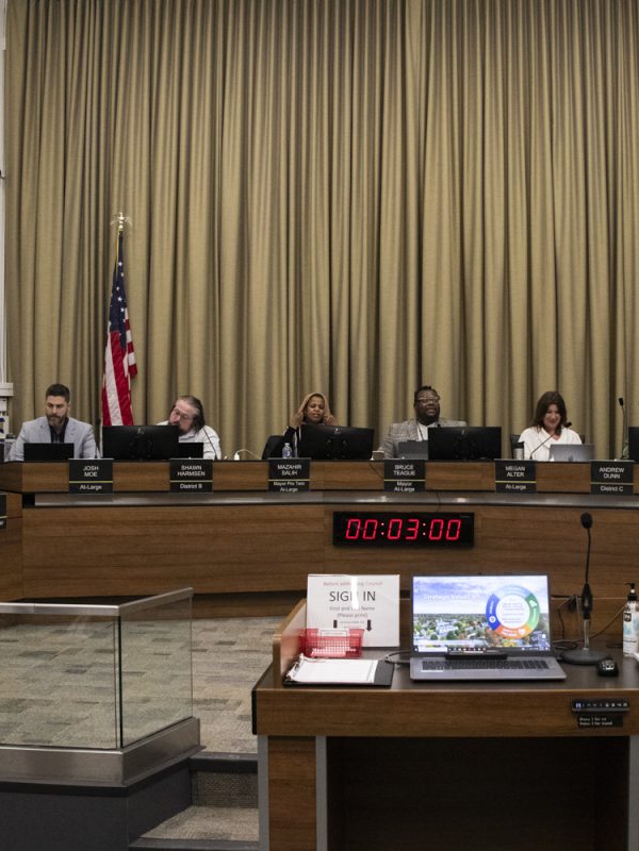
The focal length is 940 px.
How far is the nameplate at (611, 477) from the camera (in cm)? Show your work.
Endpoints: (590, 477), (633, 477)
Real span ~ 24.1 cm
Apparent span = 633 - 590 = 43 px
Distance = focal length * real span / apparent span = 940 * 24.1 / 43 = 526.8 cm
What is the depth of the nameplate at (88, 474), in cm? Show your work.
Endpoints: (68, 476), (113, 476)
Real span ~ 24.4 cm
Apparent span = 113 - 68 = 45 px
Distance = focal length * real span / apparent span = 940 * 24.4 / 45 = 509.7 cm
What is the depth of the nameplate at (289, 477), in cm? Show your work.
Endpoints: (268, 475), (310, 475)
Real span ~ 23.9 cm
Apparent span = 310 - 268 = 42 px
Distance = focal length * real span / apparent span = 940 * 23.9 / 42 = 534.9 cm
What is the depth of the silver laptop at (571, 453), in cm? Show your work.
Endpoints: (549, 453), (593, 453)
Real span ~ 25.0 cm
Apparent span = 593 - 549 = 44 px
Distance = focal length * real span / apparent span = 940 * 25.0 / 44 = 534.1 cm
